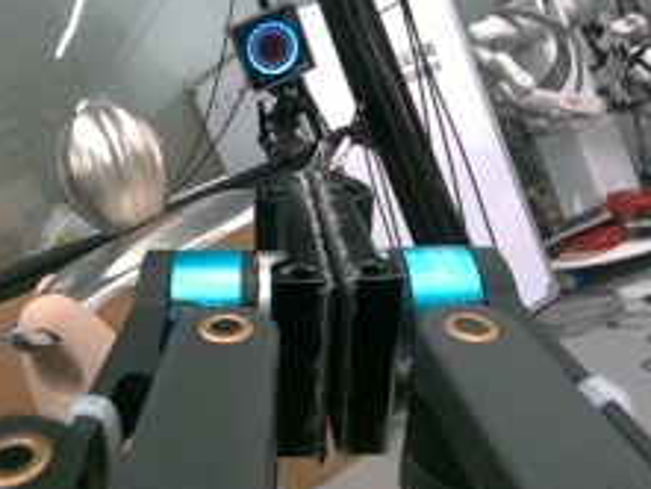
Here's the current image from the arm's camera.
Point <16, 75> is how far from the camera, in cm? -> 248.7 cm
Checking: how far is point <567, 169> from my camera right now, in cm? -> 302.1 cm
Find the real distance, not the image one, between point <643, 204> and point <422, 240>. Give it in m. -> 1.741 m
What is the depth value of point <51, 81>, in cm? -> 255.5 cm
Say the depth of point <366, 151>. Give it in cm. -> 140.7 cm
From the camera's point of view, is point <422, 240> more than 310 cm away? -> no
